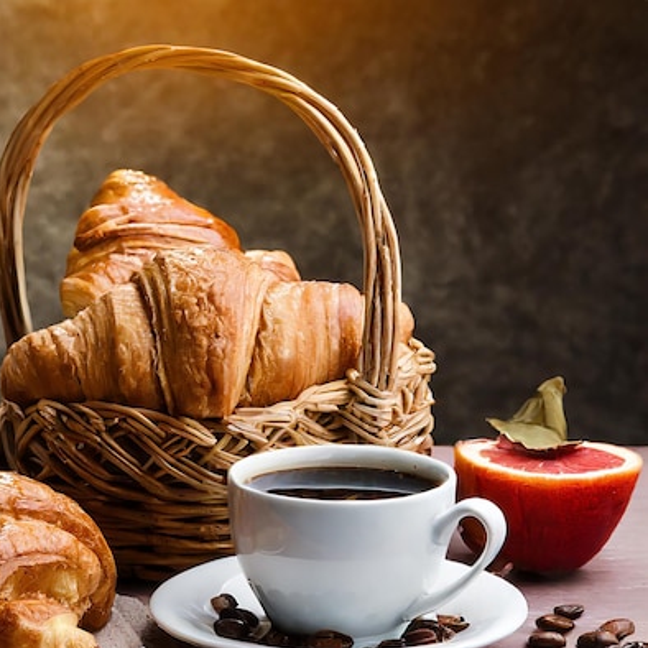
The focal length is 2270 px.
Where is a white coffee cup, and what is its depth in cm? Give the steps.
Location: (352, 543)
Edge pixels: (234, 536), (497, 550)
Span in pixels = sqrt((497 - 234)^2 + (550 - 536)^2) = 263 px
Physical span: about 10.1 cm
Depth = focal length * physical span / span in pixels = 2270 * 10.1 / 263 = 87.2 cm
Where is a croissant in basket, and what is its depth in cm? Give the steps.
Location: (194, 337)
Edge pixels: (4, 364), (408, 311)
Span in pixels = sqrt((408 - 4)^2 + (364 - 311)^2) = 407 px
Physical span: about 17.4 cm
Depth = focal length * physical span / span in pixels = 2270 * 17.4 / 407 = 97.0 cm
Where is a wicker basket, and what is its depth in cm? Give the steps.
Location: (193, 456)
Edge pixels: (163, 574), (252, 61)
Span in pixels = sqrt((252 - 163)^2 + (574 - 61)^2) = 521 px
Physical span: about 22.4 cm
Depth = focal length * physical span / span in pixels = 2270 * 22.4 / 521 = 97.6 cm
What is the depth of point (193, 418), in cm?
96.2
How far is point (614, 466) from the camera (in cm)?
98.9
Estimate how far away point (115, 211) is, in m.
1.113
